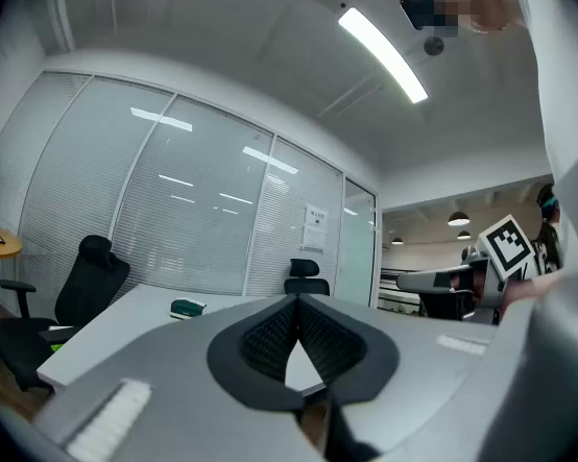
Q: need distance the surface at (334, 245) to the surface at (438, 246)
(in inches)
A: 207.7 in
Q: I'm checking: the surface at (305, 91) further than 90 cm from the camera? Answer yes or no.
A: yes
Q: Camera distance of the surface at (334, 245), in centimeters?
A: 189.2 cm
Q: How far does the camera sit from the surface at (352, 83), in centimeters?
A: 164.3 cm
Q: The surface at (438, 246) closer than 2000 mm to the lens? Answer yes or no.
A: no
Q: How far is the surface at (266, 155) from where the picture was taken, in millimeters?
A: 1487 mm
